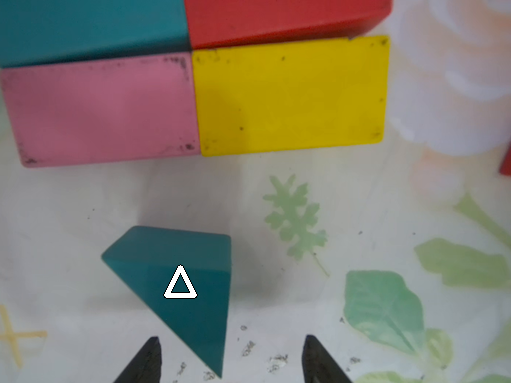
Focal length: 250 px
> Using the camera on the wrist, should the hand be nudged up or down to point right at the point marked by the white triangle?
up
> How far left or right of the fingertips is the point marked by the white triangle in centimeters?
1.8 cm to the left
